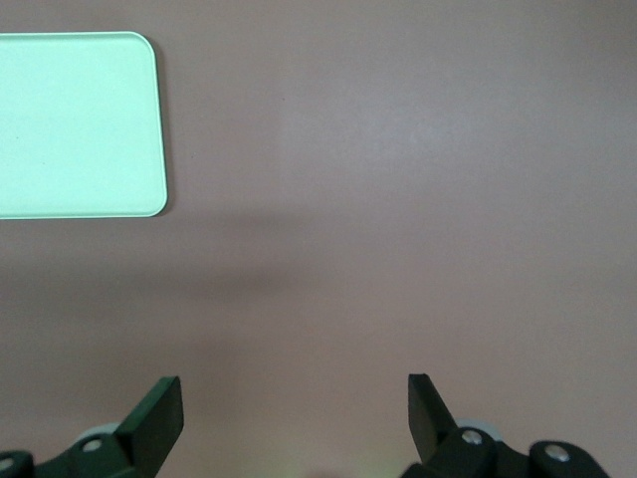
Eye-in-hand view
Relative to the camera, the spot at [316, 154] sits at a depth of 57.4 cm.
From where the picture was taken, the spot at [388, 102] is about 55.7 cm away.
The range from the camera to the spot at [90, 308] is 62.6 cm.
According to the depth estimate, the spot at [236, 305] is 62.0 cm from the camera.
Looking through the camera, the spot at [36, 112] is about 56.8 cm away.
